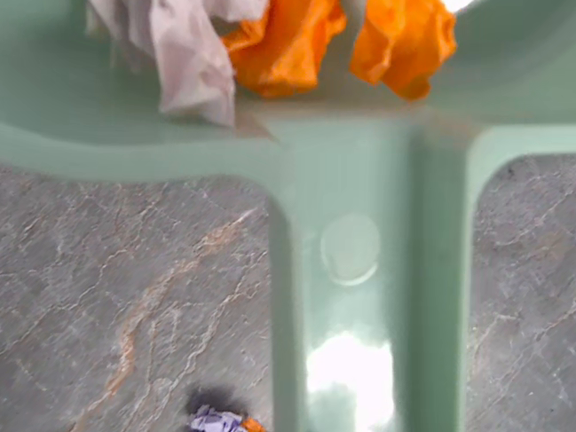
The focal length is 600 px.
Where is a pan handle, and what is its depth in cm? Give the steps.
Pixel: (377, 187)
Endpoints: (274, 399), (462, 408)
Apparent span = √((462 - 274)² + (408 - 399)²) = 188 px
Actual span ≈ 2.7 cm
Distance from the camera = focal length · actual span / apparent span = 600 · 2.7 / 188 = 8.6 cm
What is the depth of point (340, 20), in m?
0.104
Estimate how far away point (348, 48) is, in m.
0.108
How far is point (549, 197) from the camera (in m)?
0.373
